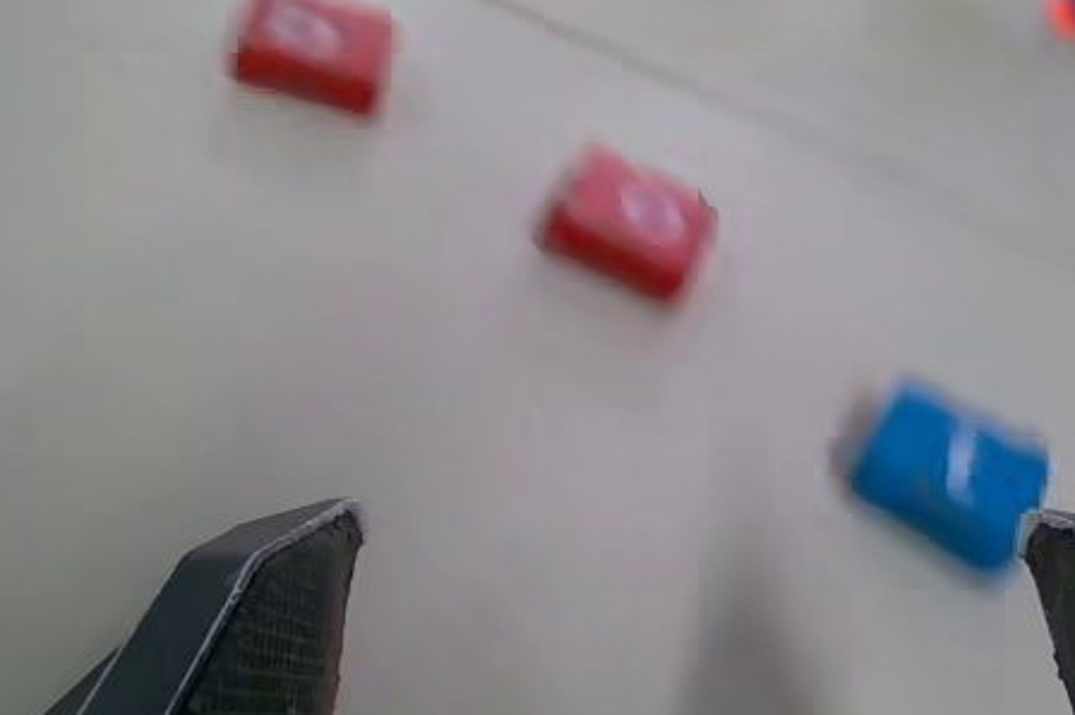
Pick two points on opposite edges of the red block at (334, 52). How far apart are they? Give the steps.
True span: about 3.0 cm
Edge pixels: (240, 28), (386, 66)
Span in pixels = sqrt((386 - 240)^2 + (66 - 28)^2) = 151 px
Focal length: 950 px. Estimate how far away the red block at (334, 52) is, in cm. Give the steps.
Distance = focal length * true span / span in pixels = 950 * 3.0 / 151 = 18.9 cm
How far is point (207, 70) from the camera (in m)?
0.187
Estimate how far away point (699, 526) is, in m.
0.149
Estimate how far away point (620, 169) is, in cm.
20.1
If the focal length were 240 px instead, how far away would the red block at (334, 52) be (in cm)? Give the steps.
Distance = focal length * true span / span in pixels = 240 * 3.0 / 151 = 4.8 cm
